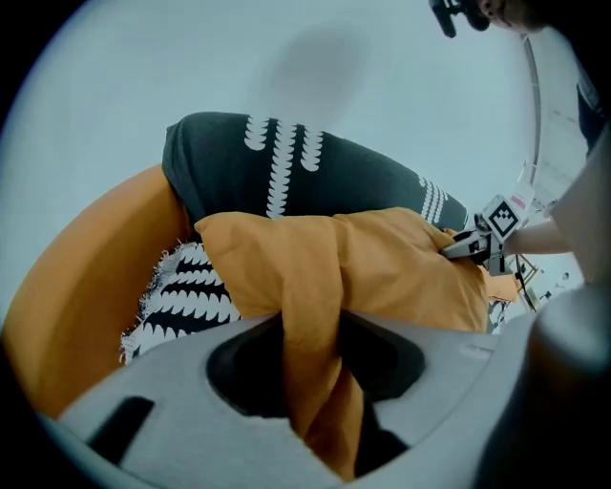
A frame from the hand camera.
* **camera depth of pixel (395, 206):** 44.5 centimeters
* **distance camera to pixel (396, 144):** 39.7 centimeters
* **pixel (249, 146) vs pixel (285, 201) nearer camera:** pixel (249, 146)
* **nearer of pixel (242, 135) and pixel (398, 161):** pixel (242, 135)
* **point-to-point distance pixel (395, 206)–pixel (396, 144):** 22.1 centimeters
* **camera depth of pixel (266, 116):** 27.6 centimeters
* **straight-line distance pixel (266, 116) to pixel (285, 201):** 22.0 centimeters
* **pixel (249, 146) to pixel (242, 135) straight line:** 3.0 centimeters
